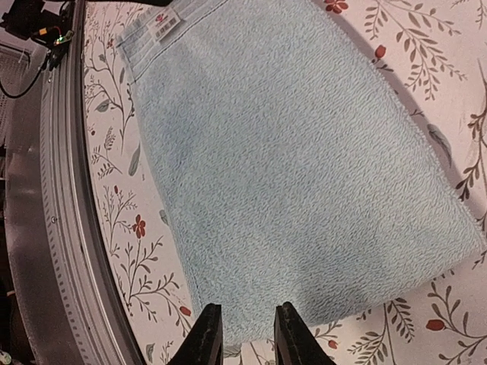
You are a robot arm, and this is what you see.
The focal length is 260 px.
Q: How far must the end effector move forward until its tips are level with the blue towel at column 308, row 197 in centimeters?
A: 5.2 cm
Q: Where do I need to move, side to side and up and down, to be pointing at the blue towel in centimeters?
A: right by 3.1 cm, then up by 2.4 cm
